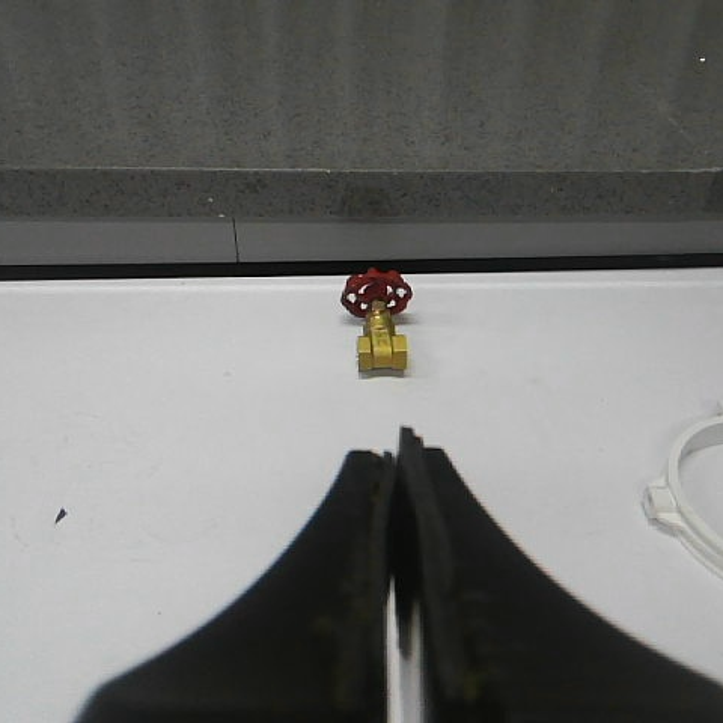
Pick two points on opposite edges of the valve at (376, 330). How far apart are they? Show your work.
Real size ≈ 7.1 cm
Opposite edges: (376, 270), (376, 368)
Apparent size = 368 - 270 = 98 px
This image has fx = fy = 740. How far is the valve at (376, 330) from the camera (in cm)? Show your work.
Depth = focal length * real size / apparent size = 740 * 7.1 / 98 = 53.6 cm
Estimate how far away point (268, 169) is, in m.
0.53
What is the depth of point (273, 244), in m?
0.59
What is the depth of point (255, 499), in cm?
42.4
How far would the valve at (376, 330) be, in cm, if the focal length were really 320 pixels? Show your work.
Depth = focal length * real size / apparent size = 320 * 7.1 / 98 = 23.2 cm
